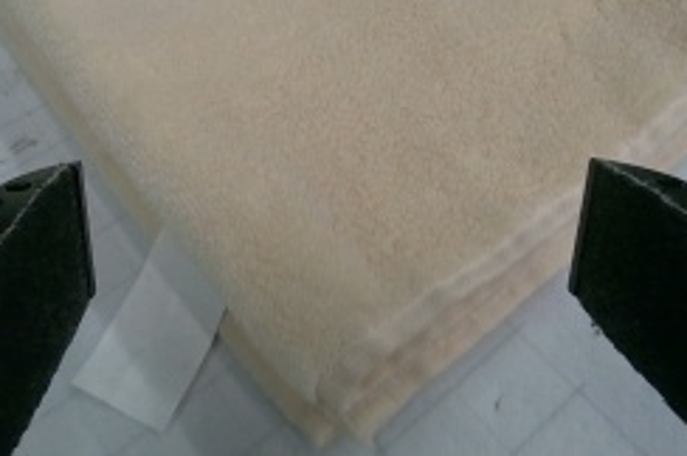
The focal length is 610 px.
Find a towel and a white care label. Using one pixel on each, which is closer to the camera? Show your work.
Towel: at (347, 46), depth ≈ 18.6 cm
White care label: at (150, 347), depth ≈ 16.3 cm
Comparison: 16.3 < 18.6
Answer: white care label
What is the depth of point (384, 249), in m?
0.143
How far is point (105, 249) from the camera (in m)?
0.181
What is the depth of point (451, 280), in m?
0.137
